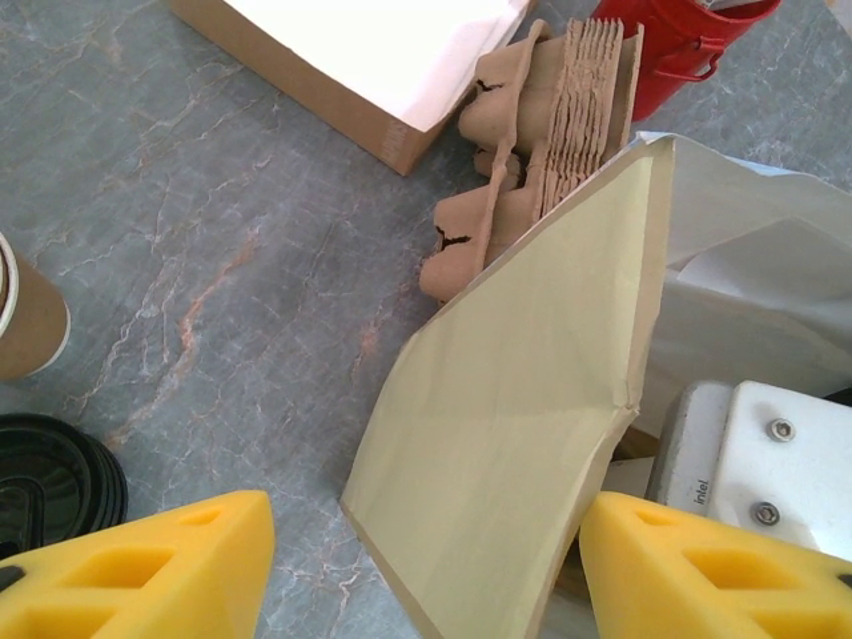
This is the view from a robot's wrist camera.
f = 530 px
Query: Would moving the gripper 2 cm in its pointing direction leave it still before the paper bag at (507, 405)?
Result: Yes.
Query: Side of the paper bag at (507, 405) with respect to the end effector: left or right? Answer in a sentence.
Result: To center on the paper bag at (507, 405), the arm must translate right.
